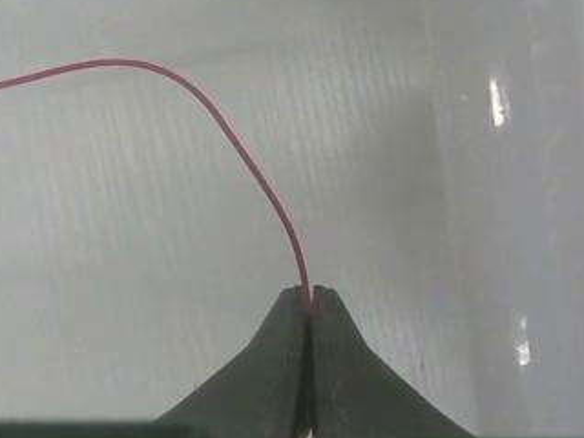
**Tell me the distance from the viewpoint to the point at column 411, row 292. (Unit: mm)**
Estimated at 237mm.

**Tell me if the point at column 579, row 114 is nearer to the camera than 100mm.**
No

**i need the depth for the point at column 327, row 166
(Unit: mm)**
235mm from the camera.

